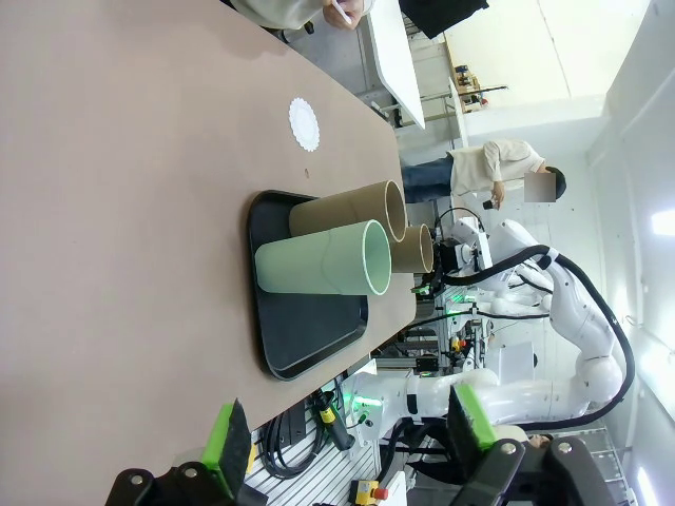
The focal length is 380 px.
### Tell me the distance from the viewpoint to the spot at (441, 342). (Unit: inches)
roughly 94.6 inches

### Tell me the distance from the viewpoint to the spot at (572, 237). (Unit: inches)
roughly 182.1 inches

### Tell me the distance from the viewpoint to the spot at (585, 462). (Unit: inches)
roughly 2.9 inches

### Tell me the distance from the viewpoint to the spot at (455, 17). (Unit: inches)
roughly 128.8 inches

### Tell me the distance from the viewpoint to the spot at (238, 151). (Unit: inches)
roughly 18.8 inches

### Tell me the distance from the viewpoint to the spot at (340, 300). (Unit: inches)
roughly 27.1 inches

